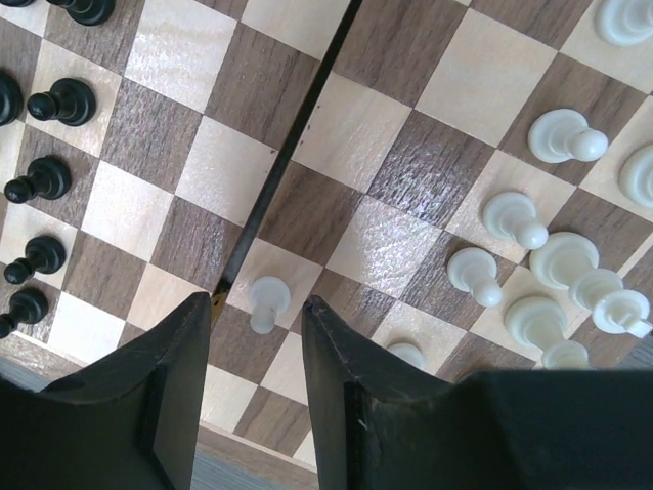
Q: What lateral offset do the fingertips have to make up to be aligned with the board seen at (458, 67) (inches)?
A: 2.4 inches to the right.
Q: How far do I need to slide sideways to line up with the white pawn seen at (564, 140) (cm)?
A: 9.1 centimeters to the right.
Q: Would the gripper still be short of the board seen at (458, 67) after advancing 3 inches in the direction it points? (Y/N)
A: N.
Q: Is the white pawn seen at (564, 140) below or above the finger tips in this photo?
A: Above.
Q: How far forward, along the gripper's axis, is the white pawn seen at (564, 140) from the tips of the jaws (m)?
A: Around 0.023 meters.
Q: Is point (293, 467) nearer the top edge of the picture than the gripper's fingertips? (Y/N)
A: N.
